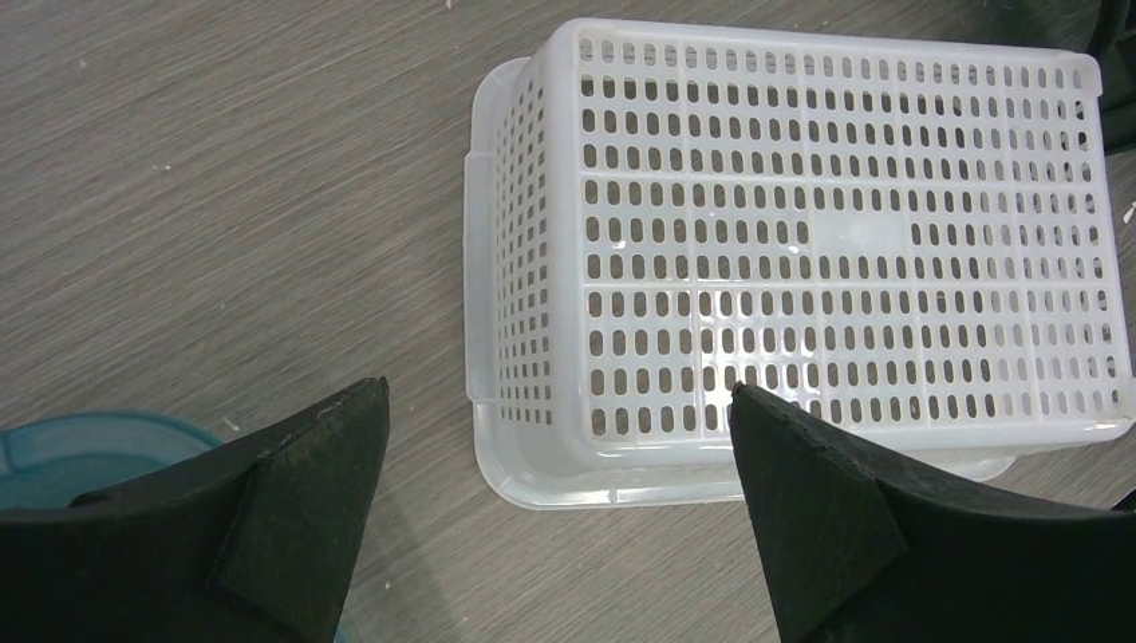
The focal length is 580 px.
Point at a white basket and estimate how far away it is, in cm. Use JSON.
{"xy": [791, 213], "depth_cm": 25.3}
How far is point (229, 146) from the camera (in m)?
0.32
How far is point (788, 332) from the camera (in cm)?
24.7
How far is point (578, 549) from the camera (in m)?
0.32
